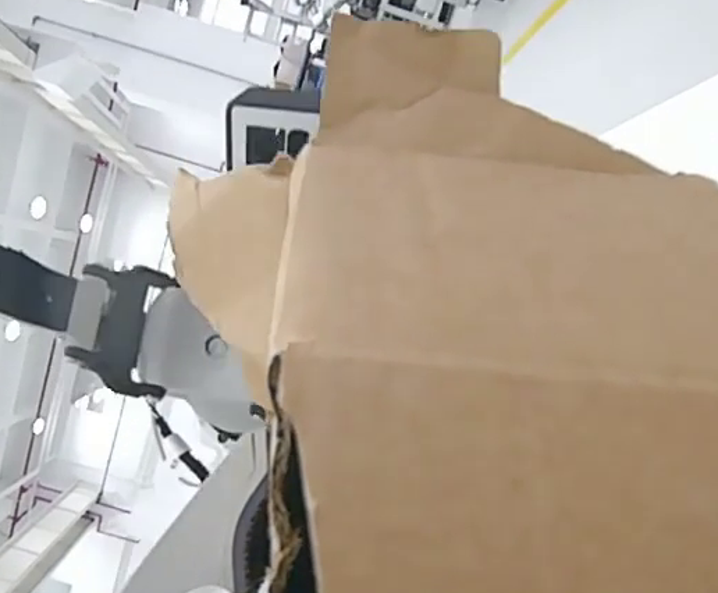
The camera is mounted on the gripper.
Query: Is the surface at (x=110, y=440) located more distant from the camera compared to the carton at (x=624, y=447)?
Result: yes
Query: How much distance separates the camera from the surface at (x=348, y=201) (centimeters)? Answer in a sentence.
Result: Seen from the camera, the surface at (x=348, y=201) lies at a depth of 10.4 centimeters.
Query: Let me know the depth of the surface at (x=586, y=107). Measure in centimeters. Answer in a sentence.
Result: From the viewpoint of this photo, the surface at (x=586, y=107) is 202.9 centimeters away.
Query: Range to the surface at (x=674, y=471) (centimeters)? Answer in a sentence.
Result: The distance between the camera and the surface at (x=674, y=471) comes out to 6.2 centimeters.
